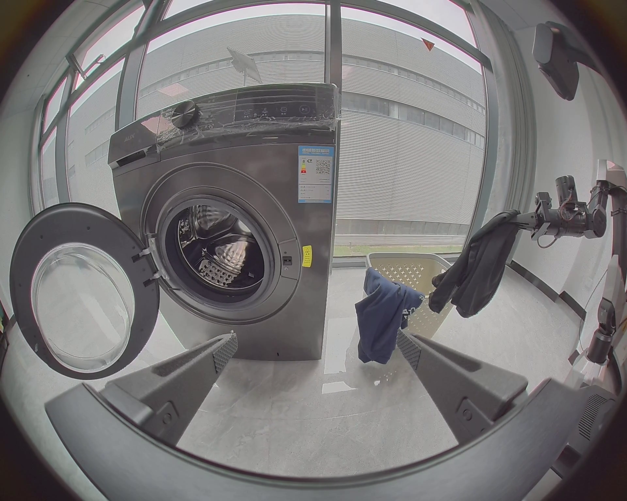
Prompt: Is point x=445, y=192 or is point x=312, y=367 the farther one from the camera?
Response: Point x=445, y=192.

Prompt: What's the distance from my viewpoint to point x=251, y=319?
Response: Roughly 0.475 m from the viewpoint.

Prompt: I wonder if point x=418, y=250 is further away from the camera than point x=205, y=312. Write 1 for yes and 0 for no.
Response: 1

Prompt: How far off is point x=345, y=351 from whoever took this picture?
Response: Roughly 0.637 m.

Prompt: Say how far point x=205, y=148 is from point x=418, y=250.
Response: I get 1.596 m.

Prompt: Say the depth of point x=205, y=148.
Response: That's 0.263 m.

